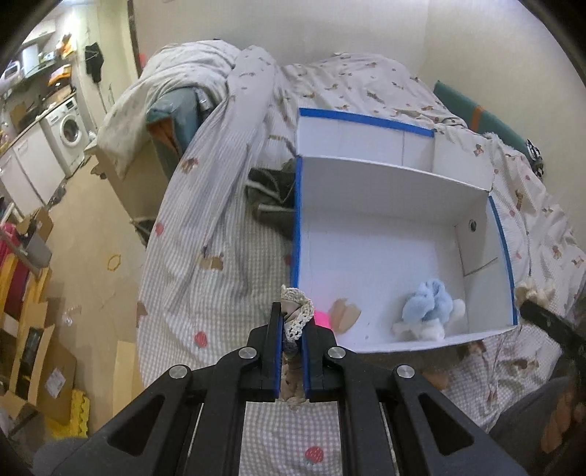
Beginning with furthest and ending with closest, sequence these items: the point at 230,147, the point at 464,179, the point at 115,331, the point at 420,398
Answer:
1. the point at 115,331
2. the point at 230,147
3. the point at 464,179
4. the point at 420,398

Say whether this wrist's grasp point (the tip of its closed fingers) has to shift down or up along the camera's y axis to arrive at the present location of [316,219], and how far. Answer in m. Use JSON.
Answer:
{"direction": "up", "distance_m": 0.086}

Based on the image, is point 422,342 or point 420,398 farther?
point 422,342

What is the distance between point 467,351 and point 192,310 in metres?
0.466

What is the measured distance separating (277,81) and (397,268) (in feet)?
3.367

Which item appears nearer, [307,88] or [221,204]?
[221,204]

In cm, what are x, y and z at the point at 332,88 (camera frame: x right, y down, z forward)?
(20.4, -78.3, 88.5)

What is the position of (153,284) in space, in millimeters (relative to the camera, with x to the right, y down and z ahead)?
(-233, 59, 329)

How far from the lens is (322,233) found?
1.210 feet

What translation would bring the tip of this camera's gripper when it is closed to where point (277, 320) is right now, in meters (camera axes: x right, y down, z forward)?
(-0.006, -0.003, -0.032)

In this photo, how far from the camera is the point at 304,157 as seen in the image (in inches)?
10.77

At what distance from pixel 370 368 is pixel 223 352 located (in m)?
0.263

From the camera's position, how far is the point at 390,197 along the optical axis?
1.081 ft

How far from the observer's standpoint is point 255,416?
0.727ft

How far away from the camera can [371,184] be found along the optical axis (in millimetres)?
309

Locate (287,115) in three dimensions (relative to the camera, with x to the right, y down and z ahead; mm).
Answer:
(-12, -484, 712)

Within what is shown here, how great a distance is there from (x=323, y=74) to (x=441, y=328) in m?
1.247

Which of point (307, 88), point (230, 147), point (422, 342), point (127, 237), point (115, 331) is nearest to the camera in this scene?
point (422, 342)

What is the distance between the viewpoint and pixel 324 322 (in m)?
0.287

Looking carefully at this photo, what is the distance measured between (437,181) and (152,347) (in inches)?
20.11

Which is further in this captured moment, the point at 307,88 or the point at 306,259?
the point at 307,88

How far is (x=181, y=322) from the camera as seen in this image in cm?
30.6

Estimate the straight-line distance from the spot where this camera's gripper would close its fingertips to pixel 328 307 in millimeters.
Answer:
204

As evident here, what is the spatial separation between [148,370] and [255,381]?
319 mm

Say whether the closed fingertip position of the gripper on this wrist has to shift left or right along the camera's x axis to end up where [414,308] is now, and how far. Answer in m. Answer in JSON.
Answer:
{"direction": "right", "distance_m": 0.171}

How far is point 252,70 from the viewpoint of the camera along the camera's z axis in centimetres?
70.7

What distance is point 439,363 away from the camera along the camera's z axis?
0.869ft
